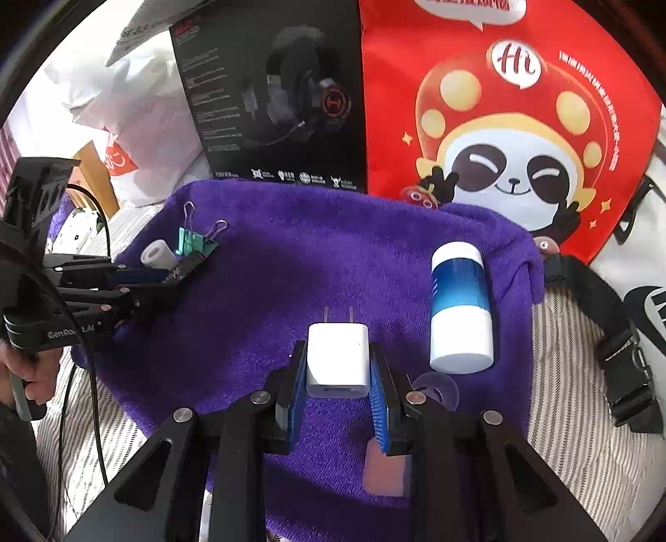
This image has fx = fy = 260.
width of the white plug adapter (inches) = 1.0
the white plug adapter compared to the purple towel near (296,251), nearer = white plug adapter
